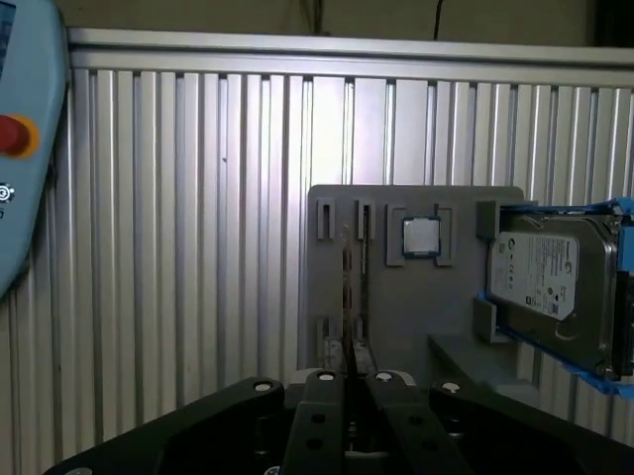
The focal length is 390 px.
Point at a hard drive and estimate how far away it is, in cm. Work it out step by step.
Pixel: (560, 284)
Edge pixels: (560, 208), (560, 358)
Apparent size = 358 - 208 = 150 px
True size ≈ 10.4 cm
Depth = focal length · true size / apparent size = 390 · 10.4 / 150 = 27.0 cm
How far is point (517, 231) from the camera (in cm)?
31.5
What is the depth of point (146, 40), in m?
0.351
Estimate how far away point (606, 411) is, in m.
0.393
